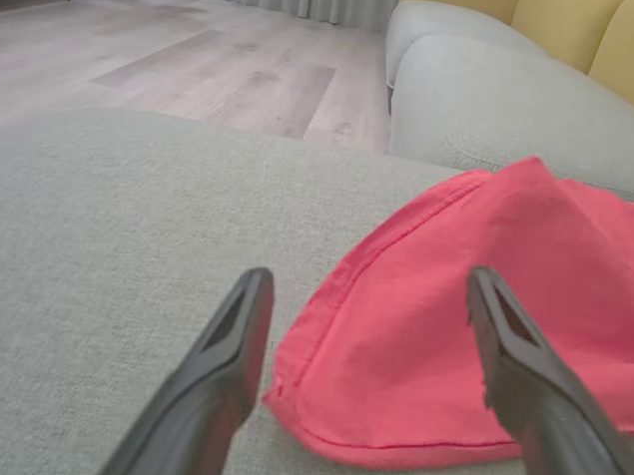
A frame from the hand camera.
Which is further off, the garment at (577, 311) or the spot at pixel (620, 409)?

the garment at (577, 311)

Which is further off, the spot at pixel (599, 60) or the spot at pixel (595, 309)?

the spot at pixel (599, 60)

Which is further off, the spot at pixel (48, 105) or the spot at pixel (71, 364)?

the spot at pixel (48, 105)

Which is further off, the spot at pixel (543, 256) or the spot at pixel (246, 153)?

the spot at pixel (246, 153)

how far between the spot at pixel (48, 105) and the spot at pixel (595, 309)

Around 62 inches.

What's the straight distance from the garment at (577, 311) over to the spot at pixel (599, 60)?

Around 61 inches.

